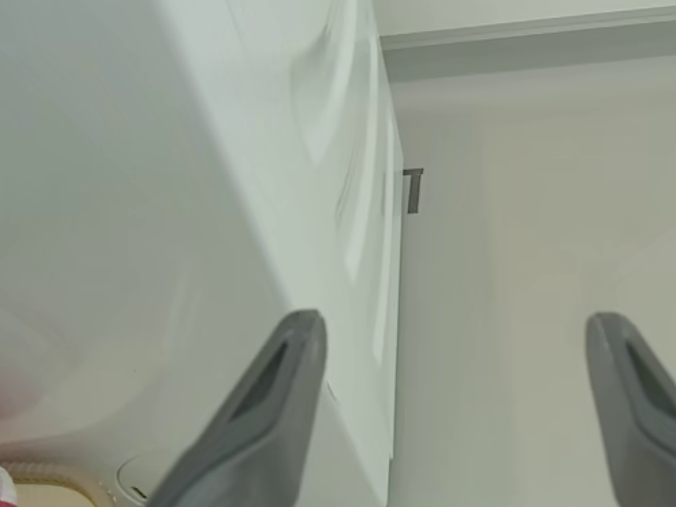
If you measured straight from the spot at pixel (x=79, y=284) to the spot at pixel (x=127, y=275) with a ruler, what would you get (mm)?
22 mm
Give the range difference of the spot at pixel (x=669, y=197) relative to the spot at pixel (x=192, y=370). In mm, please.
327 mm
Find the distance between the spot at pixel (x=98, y=263) and the spot at pixel (x=669, y=197). In mm, please.
585 mm
